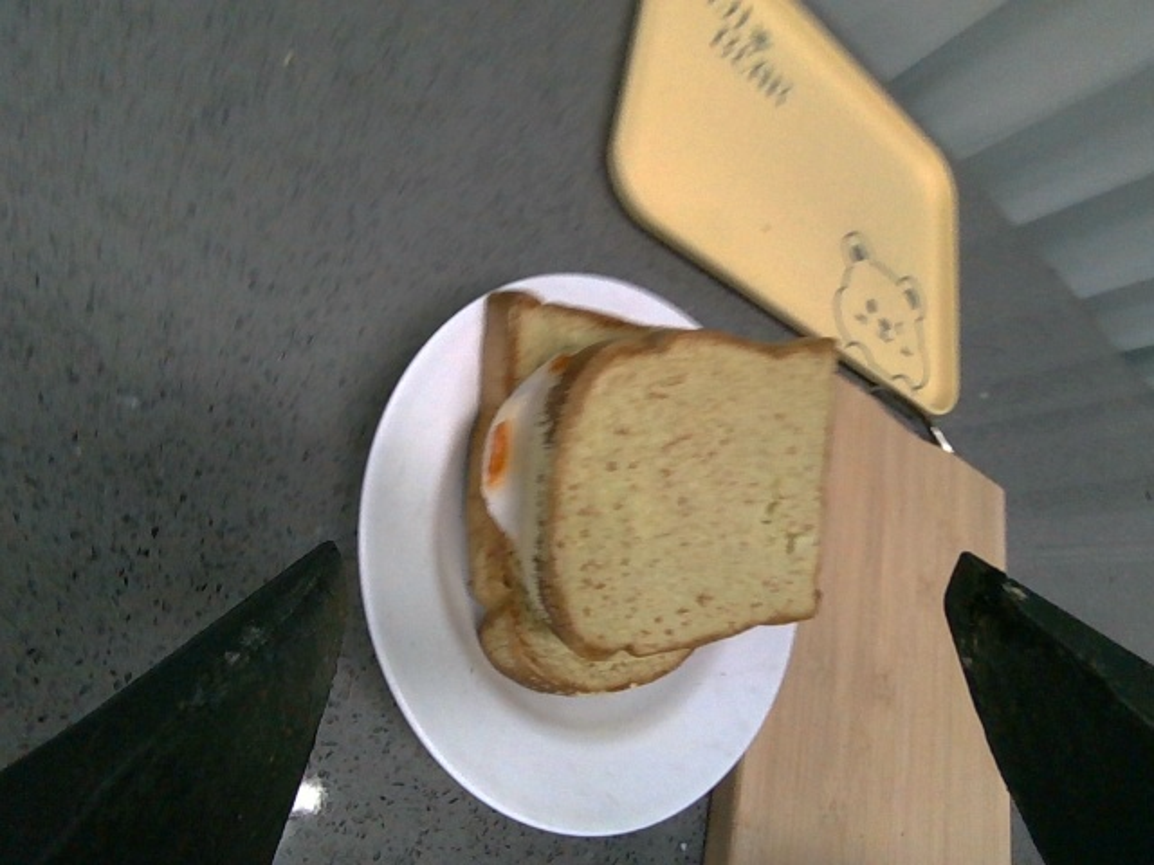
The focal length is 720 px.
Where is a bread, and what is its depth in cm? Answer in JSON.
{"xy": [687, 437], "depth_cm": 23.3}
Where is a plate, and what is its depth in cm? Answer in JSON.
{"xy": [606, 764], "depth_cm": 25.0}
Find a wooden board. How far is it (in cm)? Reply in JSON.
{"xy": [868, 766], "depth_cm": 34.9}
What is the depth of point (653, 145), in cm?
36.7
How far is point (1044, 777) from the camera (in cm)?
8.2
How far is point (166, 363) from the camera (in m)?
0.212
